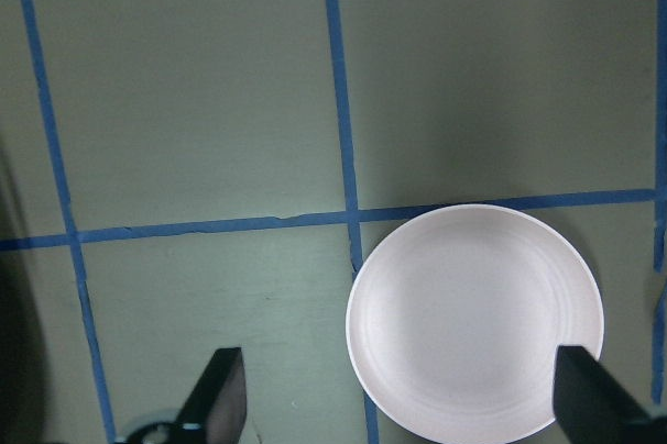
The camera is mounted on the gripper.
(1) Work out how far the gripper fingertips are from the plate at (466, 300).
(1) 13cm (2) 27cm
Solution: 2
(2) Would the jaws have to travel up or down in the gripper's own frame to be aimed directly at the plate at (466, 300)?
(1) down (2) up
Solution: 1
